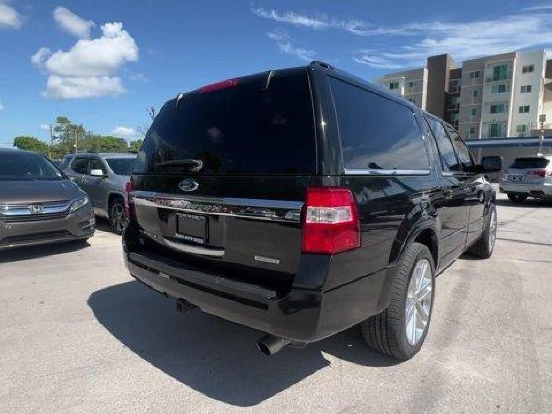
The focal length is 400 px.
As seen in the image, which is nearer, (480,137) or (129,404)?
(129,404)

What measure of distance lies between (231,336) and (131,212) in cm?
137

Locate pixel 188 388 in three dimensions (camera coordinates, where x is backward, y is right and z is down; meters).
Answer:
(-2.57, -0.58, 1.19)

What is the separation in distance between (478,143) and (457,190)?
51.5 meters

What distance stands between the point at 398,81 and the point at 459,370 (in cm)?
6623

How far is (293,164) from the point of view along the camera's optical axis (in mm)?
2235

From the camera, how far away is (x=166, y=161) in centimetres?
301

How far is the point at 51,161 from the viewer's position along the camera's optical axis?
271 inches

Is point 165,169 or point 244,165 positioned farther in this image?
point 165,169

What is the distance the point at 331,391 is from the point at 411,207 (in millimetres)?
1367

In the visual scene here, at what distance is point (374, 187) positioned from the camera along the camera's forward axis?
8.05ft

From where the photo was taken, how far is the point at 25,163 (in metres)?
6.37

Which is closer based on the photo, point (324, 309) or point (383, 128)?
point (324, 309)

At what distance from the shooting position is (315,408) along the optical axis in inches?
94.3

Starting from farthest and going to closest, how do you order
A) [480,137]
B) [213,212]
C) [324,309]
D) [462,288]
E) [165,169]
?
1. [480,137]
2. [462,288]
3. [165,169]
4. [213,212]
5. [324,309]

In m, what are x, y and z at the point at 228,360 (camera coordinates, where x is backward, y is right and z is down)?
(-2.94, -0.36, 1.15)

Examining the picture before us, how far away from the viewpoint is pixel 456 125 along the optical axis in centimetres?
6283

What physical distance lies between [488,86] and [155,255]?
216ft

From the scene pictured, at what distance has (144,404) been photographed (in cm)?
238

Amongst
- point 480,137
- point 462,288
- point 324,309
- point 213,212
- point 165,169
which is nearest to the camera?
point 324,309

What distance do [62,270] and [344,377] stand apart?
4.09m

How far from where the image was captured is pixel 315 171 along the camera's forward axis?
84.5 inches

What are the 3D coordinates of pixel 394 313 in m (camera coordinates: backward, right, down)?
(-2.70, 0.80, 0.72)
